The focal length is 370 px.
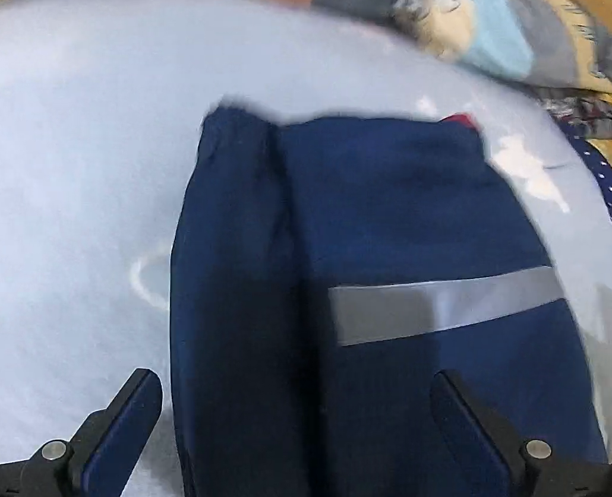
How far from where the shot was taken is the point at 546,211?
35.0 centimetres

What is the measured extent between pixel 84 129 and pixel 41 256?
4.47 inches

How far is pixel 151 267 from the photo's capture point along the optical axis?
18.9 cm

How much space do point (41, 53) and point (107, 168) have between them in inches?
8.72

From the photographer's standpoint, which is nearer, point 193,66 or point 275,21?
point 193,66

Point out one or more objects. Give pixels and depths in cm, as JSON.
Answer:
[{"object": "navy garment", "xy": [389, 350], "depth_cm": 15.4}, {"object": "pale blue bed sheet", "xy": [3, 231], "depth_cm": 16.8}]

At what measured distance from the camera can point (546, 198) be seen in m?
0.368

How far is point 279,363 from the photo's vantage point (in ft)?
0.462

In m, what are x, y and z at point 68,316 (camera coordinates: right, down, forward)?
(-0.124, 0.034, 0.159)

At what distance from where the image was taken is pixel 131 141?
23.4 cm

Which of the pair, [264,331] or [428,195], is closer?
[264,331]

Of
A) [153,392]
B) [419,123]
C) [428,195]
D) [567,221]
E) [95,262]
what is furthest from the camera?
[567,221]

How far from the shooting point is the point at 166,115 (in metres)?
0.258

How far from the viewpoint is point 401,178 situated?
0.219m

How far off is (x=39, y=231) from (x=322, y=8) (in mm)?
499

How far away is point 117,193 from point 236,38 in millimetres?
258

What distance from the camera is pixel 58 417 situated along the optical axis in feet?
0.428

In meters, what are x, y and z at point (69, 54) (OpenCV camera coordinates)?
(-0.240, -0.205, 0.278)
